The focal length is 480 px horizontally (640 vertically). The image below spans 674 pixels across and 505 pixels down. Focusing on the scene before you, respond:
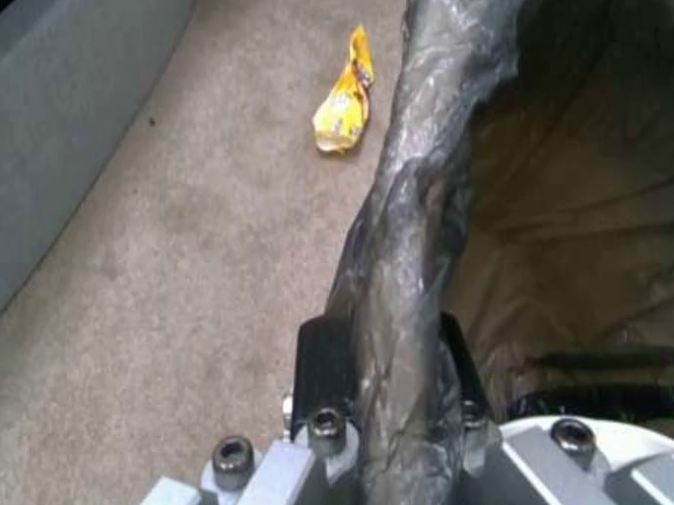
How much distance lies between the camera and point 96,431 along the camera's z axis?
0.474 metres

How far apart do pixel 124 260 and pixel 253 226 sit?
0.162m

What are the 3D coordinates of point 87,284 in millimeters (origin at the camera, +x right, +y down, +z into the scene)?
(-300, 29, 568)

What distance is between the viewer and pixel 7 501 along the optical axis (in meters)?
0.431

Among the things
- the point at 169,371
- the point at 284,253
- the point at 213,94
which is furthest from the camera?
the point at 213,94

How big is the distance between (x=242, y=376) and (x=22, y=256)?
28.2 centimetres

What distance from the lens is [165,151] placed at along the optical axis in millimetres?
693

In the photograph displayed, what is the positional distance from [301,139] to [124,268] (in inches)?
11.04

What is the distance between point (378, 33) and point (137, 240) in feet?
1.604

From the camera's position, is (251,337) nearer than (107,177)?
Yes

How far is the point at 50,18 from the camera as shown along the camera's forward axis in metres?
0.521

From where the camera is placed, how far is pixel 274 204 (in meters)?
0.643

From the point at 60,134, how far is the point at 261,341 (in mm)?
305

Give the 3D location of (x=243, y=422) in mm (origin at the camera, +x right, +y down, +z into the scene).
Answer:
(-95, 131, 481)

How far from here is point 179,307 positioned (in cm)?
55.4

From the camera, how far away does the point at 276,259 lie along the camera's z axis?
59.4cm

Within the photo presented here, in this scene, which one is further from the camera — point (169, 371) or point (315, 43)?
point (315, 43)

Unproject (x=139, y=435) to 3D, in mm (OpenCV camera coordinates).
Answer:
(-200, 139, 472)

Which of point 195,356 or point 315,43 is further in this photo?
point 315,43

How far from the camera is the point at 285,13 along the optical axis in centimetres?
87.6

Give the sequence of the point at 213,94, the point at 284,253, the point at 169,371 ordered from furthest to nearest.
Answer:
the point at 213,94
the point at 284,253
the point at 169,371

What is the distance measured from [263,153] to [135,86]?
0.664ft

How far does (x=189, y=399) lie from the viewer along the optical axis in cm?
49.4
